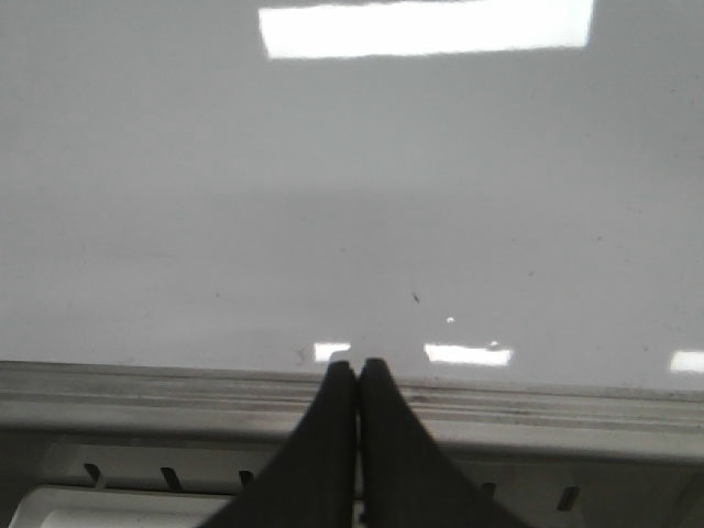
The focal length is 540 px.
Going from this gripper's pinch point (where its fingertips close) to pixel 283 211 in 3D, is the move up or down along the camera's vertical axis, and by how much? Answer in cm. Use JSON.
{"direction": "up", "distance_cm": 4.5}

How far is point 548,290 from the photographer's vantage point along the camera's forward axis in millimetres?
173

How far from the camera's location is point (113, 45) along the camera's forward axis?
0.186 m

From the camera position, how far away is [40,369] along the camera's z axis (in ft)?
0.561

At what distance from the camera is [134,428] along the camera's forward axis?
16.5 cm

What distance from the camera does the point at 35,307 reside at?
18.0 cm

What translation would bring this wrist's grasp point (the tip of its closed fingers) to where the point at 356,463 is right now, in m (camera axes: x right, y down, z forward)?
(-0.001, 0.003, -0.029)

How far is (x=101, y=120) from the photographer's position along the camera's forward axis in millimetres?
184

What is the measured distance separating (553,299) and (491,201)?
0.037 m

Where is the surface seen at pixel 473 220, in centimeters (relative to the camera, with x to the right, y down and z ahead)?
(3.8, -1.1, 17.7)

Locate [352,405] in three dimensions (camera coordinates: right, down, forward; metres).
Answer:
(-0.001, 0.026, 0.092)

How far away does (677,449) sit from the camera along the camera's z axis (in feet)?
0.515

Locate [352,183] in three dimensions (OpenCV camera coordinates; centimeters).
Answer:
(-0.1, -2.3, 17.9)

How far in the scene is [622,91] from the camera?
0.587 ft

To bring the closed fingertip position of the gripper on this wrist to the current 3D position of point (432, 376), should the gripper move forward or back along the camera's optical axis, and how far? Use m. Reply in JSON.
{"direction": "forward", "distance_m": 0.051}

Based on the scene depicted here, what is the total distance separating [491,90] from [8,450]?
0.639ft

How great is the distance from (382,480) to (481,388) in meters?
0.100

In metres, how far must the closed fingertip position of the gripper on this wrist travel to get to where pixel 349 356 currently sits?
0.057

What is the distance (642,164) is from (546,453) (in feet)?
0.317

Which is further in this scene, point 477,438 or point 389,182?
point 389,182

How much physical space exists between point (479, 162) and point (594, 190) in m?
0.038

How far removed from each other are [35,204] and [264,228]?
0.077 metres

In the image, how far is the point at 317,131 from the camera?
18.1 centimetres

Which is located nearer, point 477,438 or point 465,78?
point 477,438

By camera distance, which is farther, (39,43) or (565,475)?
(39,43)
